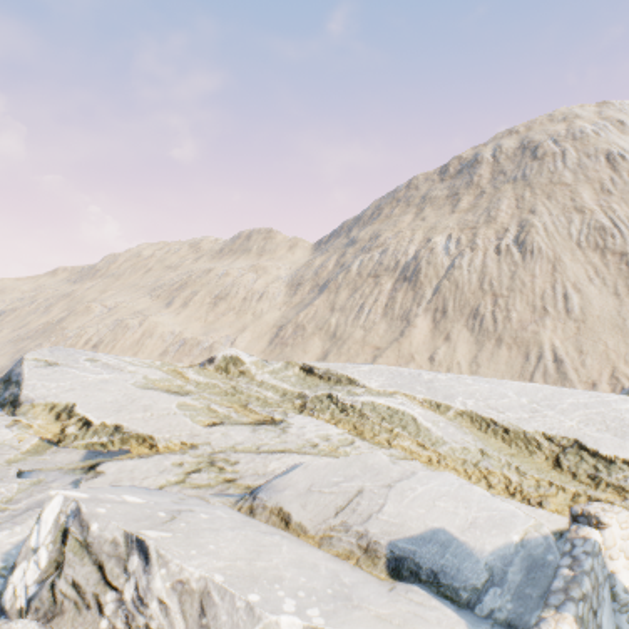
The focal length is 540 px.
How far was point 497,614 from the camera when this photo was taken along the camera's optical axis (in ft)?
24.6

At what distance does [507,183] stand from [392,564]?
249 ft

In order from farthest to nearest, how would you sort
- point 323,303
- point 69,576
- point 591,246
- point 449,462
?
1. point 323,303
2. point 591,246
3. point 449,462
4. point 69,576

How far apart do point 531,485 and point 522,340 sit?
37.1 meters

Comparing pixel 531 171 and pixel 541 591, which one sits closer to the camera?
pixel 541 591

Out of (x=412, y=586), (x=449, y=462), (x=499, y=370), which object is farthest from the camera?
(x=499, y=370)

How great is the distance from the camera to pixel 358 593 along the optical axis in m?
6.95

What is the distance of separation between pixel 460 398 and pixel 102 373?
32.5 feet

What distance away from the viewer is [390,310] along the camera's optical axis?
61229 millimetres

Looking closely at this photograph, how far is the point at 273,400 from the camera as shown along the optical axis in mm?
15635

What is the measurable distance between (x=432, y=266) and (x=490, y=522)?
56747mm

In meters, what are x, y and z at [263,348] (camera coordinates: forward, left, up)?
(67.02, 5.97, -3.68)

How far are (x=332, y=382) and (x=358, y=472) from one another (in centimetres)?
689

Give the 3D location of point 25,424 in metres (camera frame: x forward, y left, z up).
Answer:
(13.16, 6.49, -2.34)

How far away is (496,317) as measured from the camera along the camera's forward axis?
51851 millimetres

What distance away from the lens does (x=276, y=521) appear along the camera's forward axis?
8.74 meters

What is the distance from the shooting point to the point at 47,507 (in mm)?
6767

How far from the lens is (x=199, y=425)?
13203 mm

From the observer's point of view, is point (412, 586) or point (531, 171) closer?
point (412, 586)

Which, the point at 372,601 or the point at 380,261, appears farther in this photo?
the point at 380,261

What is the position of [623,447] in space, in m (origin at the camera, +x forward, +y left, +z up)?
(14.08, -7.98, -3.33)

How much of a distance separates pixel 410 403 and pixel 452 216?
213 feet

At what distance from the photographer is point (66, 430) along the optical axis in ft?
43.5
